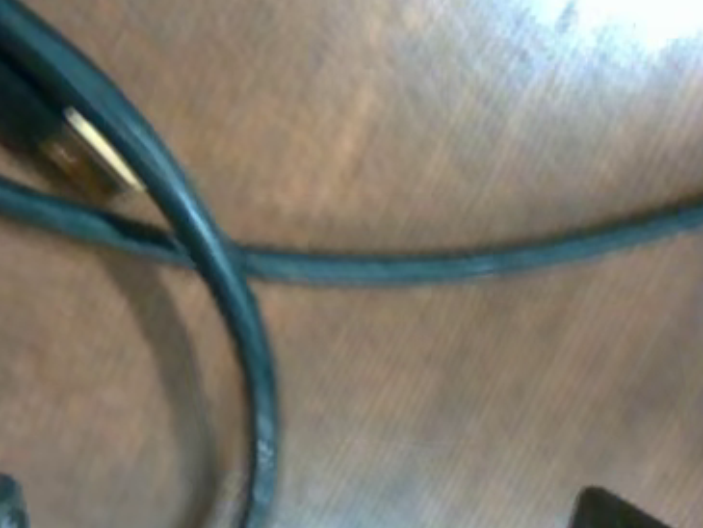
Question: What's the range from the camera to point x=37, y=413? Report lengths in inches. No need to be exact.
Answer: 4 inches

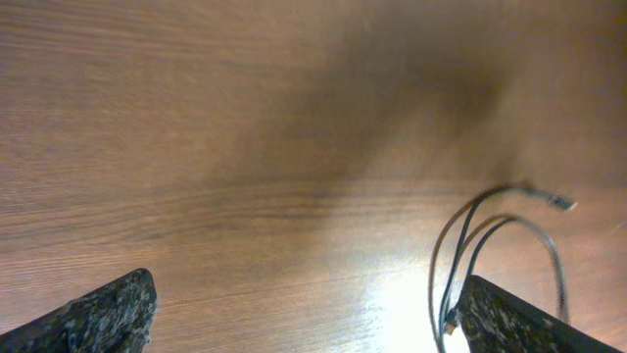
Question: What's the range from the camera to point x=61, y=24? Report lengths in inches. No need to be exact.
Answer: 11 inches

